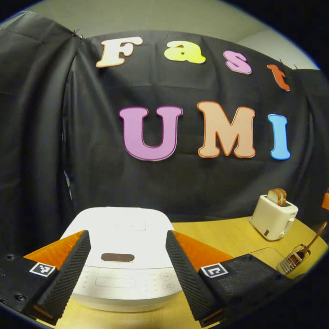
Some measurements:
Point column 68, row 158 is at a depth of 0.650 m.
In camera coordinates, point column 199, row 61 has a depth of 0.623 m.
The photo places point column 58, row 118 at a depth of 0.562 m.
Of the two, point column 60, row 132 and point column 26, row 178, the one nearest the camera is point column 26, row 178.
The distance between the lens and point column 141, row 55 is 0.624 m.
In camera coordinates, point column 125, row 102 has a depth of 0.671 m.
